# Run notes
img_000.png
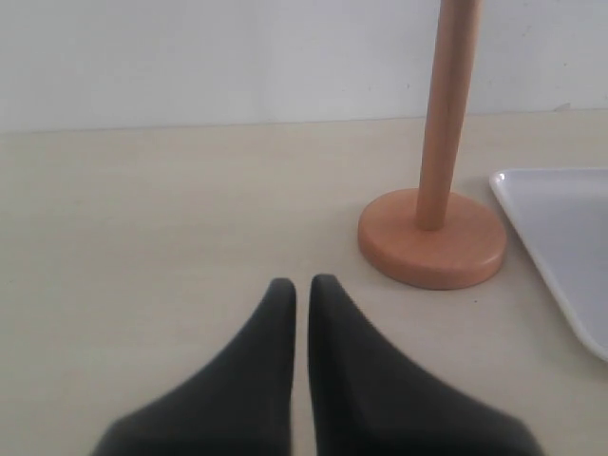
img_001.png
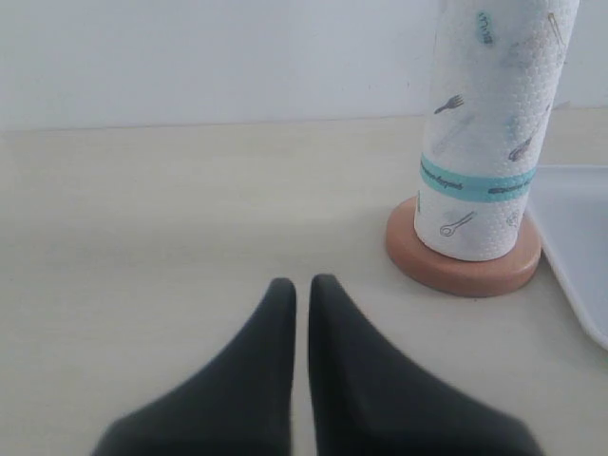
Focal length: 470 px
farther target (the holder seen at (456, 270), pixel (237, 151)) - pixel (237, 151)
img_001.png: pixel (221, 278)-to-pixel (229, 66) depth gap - 0.225 m
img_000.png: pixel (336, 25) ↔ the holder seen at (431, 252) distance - 0.347 m
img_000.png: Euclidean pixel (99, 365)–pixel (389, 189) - 0.323 m
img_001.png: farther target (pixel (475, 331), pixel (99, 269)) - pixel (99, 269)
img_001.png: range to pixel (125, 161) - 0.587 m
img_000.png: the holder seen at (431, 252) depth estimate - 0.383 m
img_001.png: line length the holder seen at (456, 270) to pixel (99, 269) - 0.301 m
